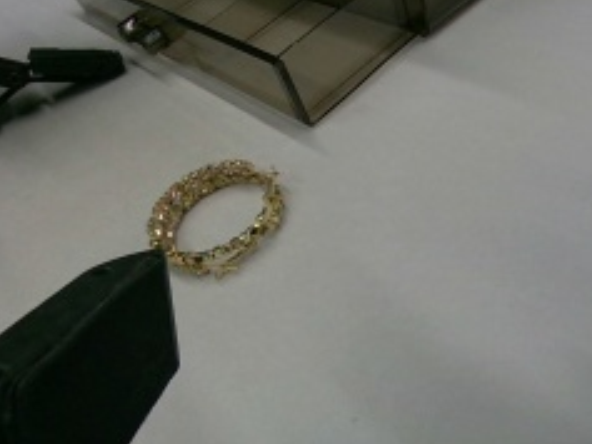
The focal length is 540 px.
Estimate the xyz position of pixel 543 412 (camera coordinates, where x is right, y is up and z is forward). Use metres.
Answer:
(0.055, -0.042, 0.112)

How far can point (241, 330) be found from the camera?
157 mm

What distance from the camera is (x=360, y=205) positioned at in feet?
0.569

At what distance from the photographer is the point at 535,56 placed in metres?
0.194

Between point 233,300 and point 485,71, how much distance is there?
0.410 feet

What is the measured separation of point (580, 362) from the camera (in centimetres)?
11.6

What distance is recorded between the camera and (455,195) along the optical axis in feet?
0.533

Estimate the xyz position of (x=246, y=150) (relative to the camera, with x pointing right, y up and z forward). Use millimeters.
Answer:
(-18, 27, 213)

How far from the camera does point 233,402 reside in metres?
0.143

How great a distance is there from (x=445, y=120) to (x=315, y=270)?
0.073 m

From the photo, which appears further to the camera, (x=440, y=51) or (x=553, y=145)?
(x=440, y=51)

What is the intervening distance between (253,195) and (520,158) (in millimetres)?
91

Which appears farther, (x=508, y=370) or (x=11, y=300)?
(x=11, y=300)

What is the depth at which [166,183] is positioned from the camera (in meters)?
0.215

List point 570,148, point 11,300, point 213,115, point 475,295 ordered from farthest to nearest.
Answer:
point 213,115 > point 11,300 > point 570,148 > point 475,295

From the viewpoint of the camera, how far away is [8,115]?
29.7 cm
